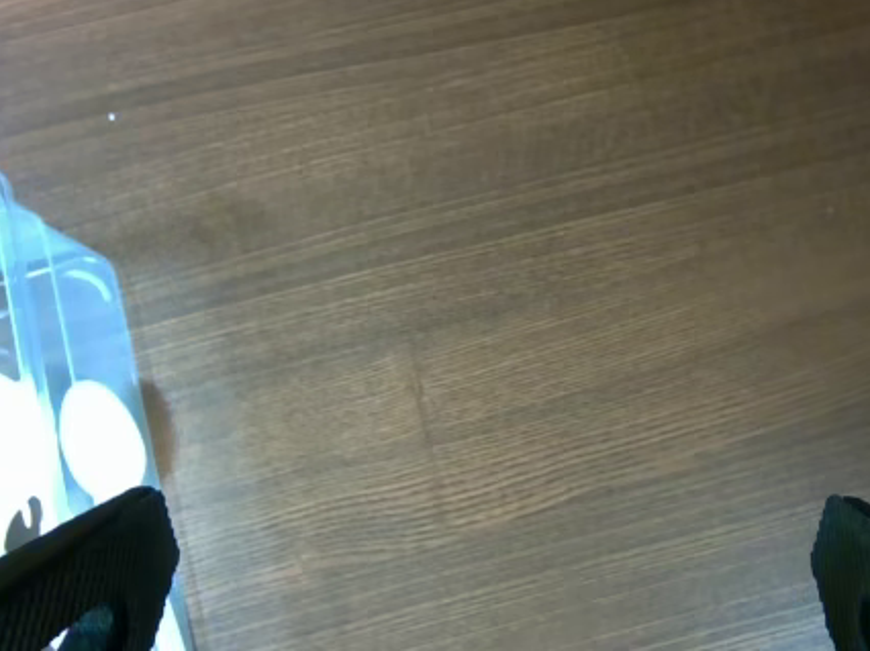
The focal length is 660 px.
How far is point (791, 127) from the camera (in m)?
0.378
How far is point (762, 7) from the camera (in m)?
0.397
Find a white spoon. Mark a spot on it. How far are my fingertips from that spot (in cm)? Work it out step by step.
Where the fingertips would meet: at (490, 524), depth: about 9.5 cm
White spoon: at (105, 456), depth: about 32.3 cm
Forward = object depth - fingertip depth = 32.3 - 9.5 = 22.8 cm
Right of the fingertips: about -19.0 cm
Down from the fingertips: about 5.1 cm
Straight-line distance = sqrt(forward^2 + right^2 + down^2) = sqrt(22.8^2 + (-19.0)^2 + 5.1^2) = 30.1 cm
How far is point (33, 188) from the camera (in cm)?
37.3
